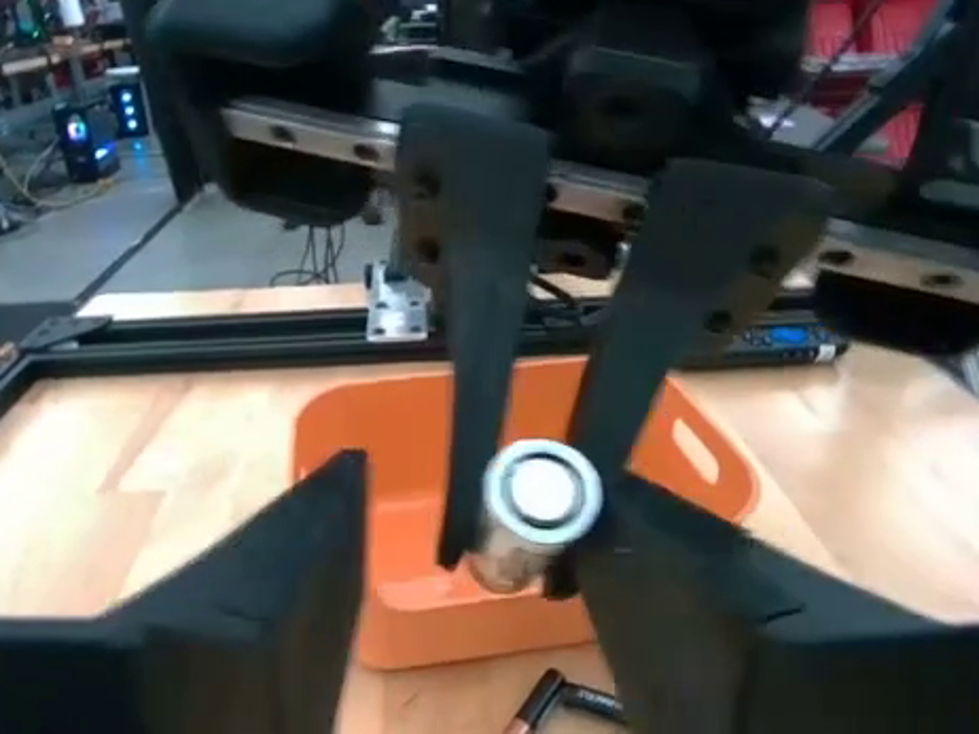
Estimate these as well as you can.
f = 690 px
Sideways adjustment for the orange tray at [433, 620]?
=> left by 0.004 meters
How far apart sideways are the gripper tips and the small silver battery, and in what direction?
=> right by 0.008 meters
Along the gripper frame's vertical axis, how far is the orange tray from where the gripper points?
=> down by 0.145 meters
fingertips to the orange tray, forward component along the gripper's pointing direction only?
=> 0.136 meters
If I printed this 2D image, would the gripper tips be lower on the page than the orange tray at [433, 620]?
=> no
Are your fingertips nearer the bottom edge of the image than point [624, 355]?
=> yes
